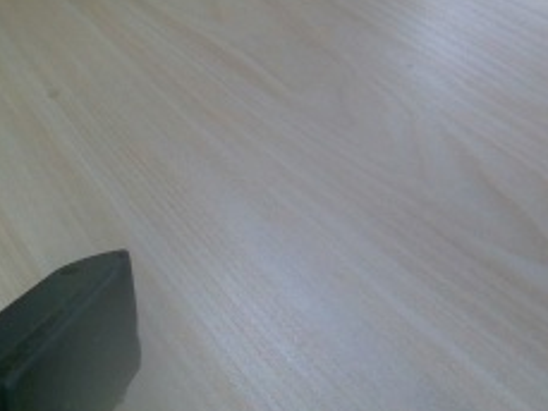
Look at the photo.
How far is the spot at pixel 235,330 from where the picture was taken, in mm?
161 millimetres

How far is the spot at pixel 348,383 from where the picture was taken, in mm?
145 millimetres

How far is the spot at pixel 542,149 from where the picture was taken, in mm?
190 millimetres

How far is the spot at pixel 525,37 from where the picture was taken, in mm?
234 millimetres

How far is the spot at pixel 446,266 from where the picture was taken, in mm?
165 millimetres

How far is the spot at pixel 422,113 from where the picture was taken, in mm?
211 millimetres

